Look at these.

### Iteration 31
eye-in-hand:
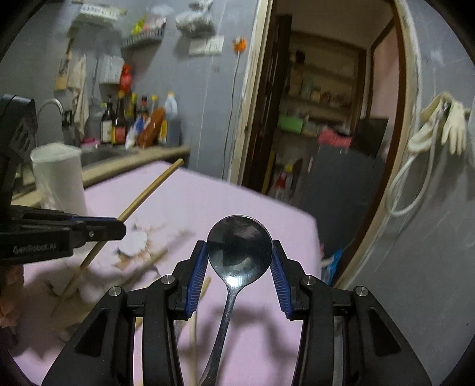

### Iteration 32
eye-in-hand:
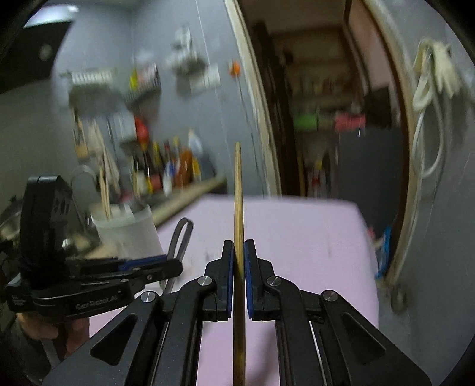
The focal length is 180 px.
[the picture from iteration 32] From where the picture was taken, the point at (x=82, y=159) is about 676 millimeters away.
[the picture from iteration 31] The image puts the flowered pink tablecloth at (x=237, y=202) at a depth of 380 millimeters.
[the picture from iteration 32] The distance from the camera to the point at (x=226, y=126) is 813 millimeters.
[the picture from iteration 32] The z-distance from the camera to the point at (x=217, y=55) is 678 millimeters.
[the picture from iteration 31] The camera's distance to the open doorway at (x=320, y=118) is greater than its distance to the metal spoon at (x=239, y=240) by 1526 millimeters.
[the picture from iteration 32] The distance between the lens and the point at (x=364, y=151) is 878 millimeters.
